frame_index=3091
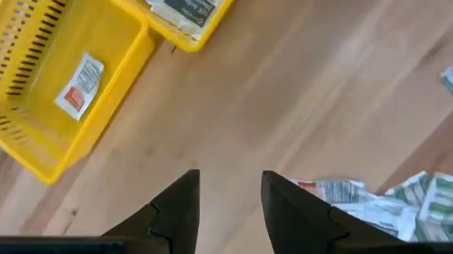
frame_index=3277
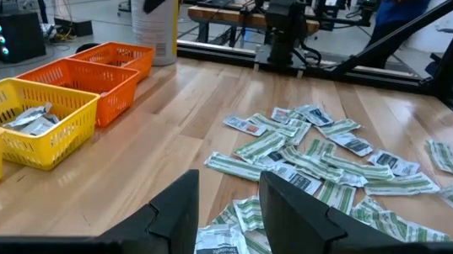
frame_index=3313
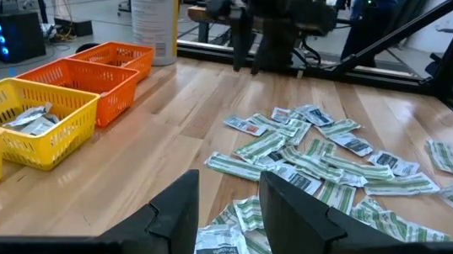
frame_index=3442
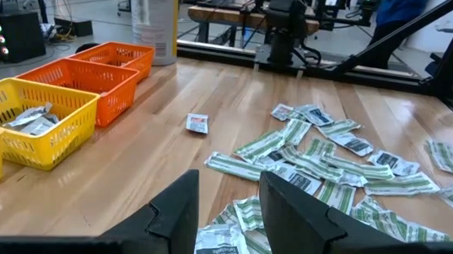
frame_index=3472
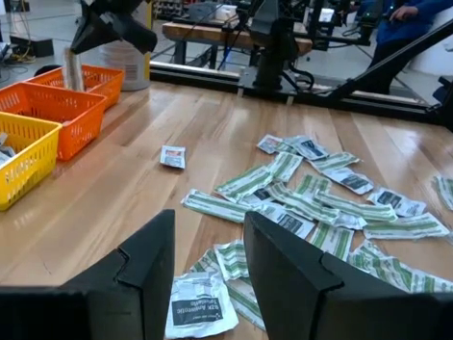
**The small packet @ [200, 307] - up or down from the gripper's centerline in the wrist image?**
down

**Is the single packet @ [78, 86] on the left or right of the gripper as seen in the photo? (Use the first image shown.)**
left

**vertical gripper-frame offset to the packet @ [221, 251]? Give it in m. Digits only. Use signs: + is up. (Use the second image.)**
-0.118

